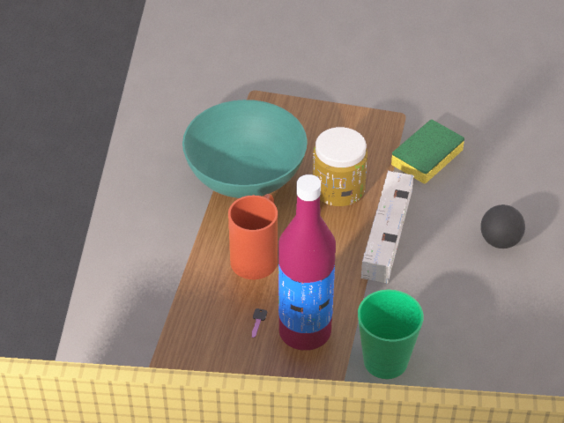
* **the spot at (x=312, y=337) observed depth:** 5.8 ft.
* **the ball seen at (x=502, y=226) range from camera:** 6.2 ft.
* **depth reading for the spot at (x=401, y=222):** 6.3 ft.
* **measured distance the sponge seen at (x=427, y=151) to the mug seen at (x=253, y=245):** 1.2 ft.
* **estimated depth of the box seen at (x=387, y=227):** 6.3 ft.
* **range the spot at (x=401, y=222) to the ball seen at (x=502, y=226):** 0.5 ft.
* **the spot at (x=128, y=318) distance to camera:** 6.0 ft.
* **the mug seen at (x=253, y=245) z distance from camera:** 6.0 ft.
